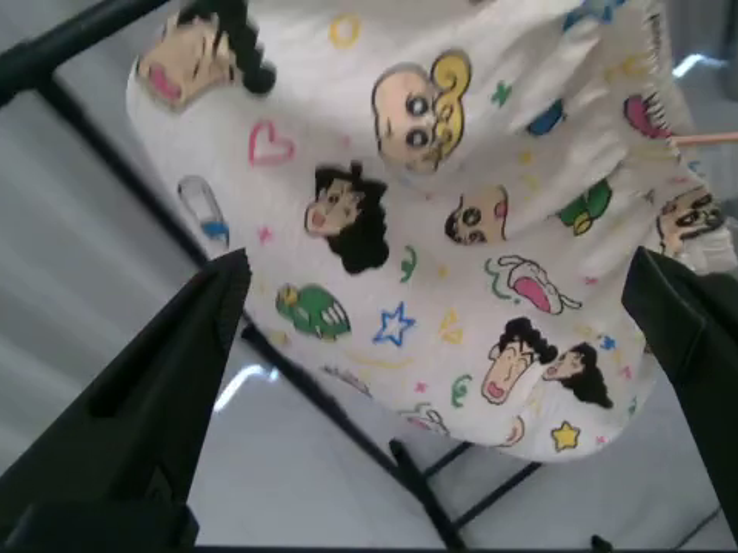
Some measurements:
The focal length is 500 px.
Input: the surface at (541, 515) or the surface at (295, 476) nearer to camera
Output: The surface at (541, 515).
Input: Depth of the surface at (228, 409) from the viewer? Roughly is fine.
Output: 157 centimeters.
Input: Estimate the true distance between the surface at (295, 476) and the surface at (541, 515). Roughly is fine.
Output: 64 centimeters.
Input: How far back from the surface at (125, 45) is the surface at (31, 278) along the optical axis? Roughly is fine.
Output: 17 centimeters.
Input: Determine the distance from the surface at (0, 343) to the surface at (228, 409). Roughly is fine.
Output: 63 centimeters.
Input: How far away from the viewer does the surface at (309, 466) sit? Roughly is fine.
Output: 135 centimeters.
